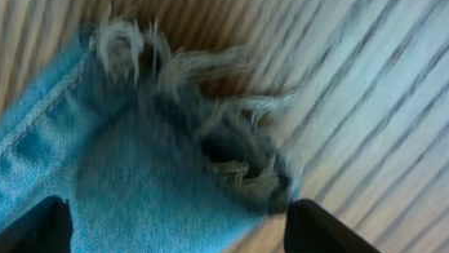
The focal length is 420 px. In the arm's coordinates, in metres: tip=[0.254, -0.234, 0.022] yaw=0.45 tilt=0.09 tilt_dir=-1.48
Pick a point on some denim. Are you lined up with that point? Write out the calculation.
Denim: pixel (110, 140)
Going straight down, the gripper lands at: (179, 160)
Error right in the picture ≈ -0.018 m
Error up in the picture ≈ 0.006 m
Picture right, in the arm's axes = (cos(yaw), sin(yaw)) = (cos(0.45), sin(0.45)) = (0.900, 0.435)
Picture up, in the arm's axes = (-sin(yaw), cos(yaw)) = (-0.435, 0.900)
Move = error right × picture right + error up × picture up = -0.018 × (0.900, 0.435) + 0.006 × (-0.435, 0.900) = (-0.019, -0.002) m
Goal = tip + move = (0.254, -0.234) + (-0.019, -0.002) = (0.235, -0.236) m
Length of the move = √((-0.019)² + (-0.002)²) = 0.019 m
Lined up (within 0.02 m)? 0.019 < 0.02, so yes
